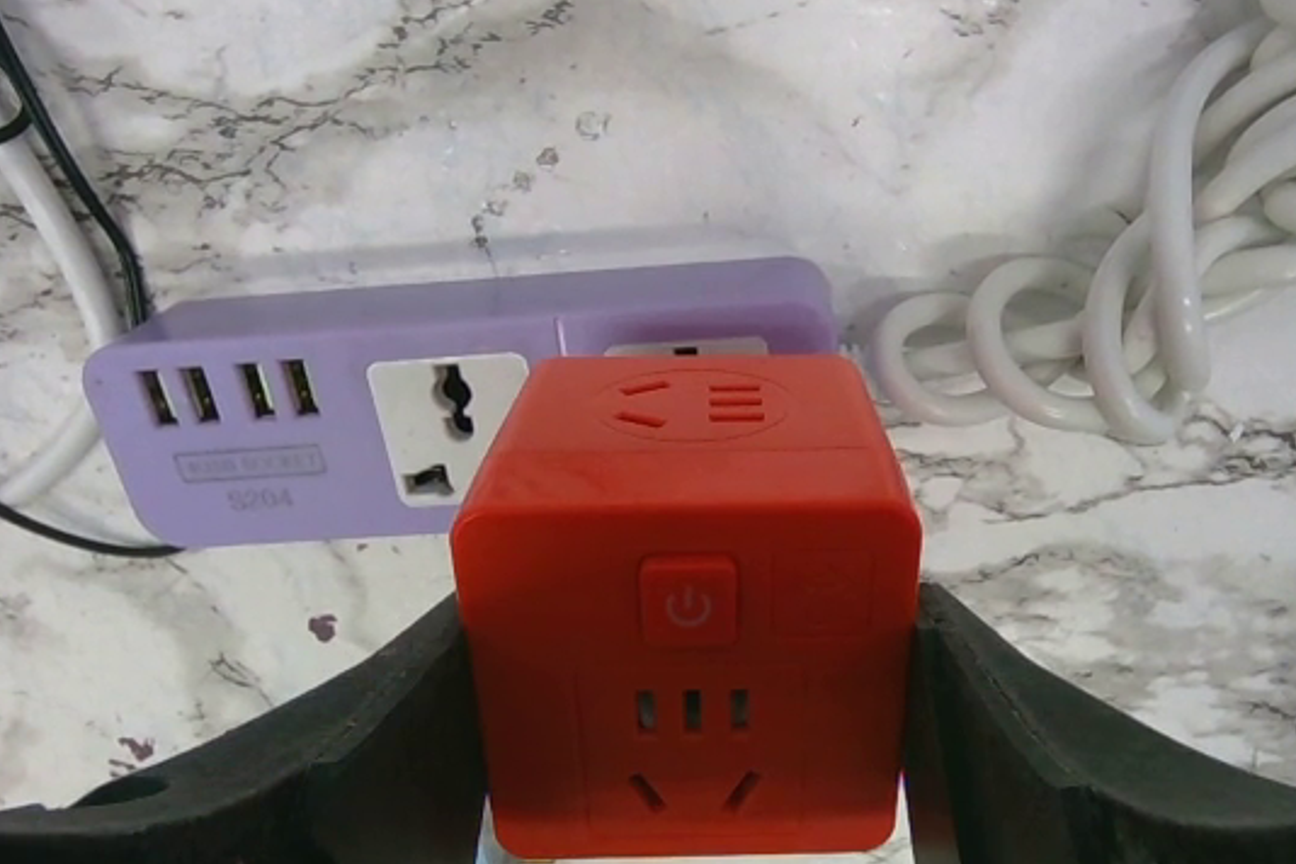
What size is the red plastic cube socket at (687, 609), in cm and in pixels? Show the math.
True size ≈ 7.7 cm
Edges: (681, 359), (693, 851)
Apparent size = √((693 - 681)² + (851 - 359)²) = 492 px
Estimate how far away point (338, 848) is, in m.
0.077
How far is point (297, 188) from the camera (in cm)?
20.9
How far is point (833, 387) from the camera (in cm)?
15.3
